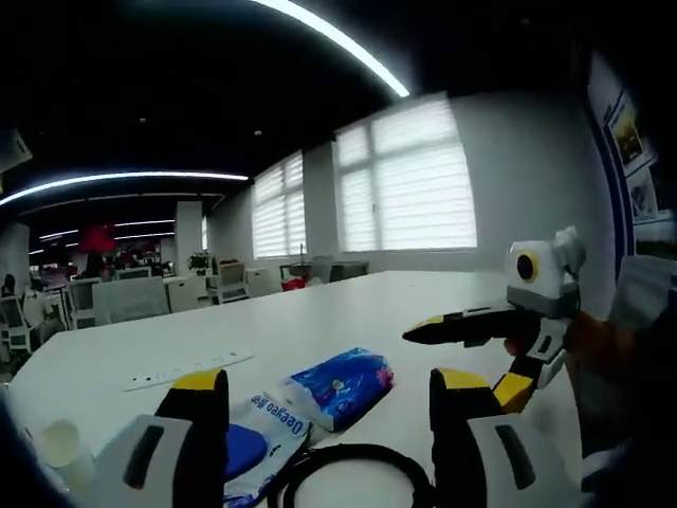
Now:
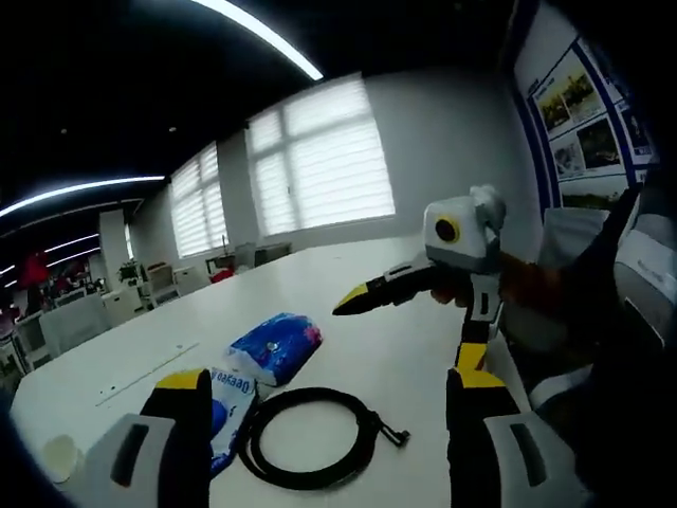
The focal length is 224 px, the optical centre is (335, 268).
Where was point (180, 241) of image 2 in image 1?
[257, 242]
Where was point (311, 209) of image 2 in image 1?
[393, 230]
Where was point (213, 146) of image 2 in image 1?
[298, 155]
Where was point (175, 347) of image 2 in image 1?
[228, 354]
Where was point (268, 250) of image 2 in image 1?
[345, 266]
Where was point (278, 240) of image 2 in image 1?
[357, 258]
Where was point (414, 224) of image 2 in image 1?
[494, 259]
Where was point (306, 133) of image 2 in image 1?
[393, 152]
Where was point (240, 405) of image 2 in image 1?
[286, 447]
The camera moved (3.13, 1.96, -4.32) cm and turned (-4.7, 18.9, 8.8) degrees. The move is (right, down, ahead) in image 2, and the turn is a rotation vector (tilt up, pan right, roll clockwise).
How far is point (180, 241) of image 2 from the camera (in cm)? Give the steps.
Match in image 1: (257, 242)
Lens distortion: too large to triangulate
Estimated depth ≈ 350.7 cm
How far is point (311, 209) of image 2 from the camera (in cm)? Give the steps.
Match in image 1: (393, 230)
Lens distortion: small
Without the rotation = (393, 230) rotated by (4.7, -18.9, -8.8) degrees = (311, 209)
Disparity in x = 311 − 311 = 0 px, too small to triangulate
Estimated depth ≈ 242.2 cm
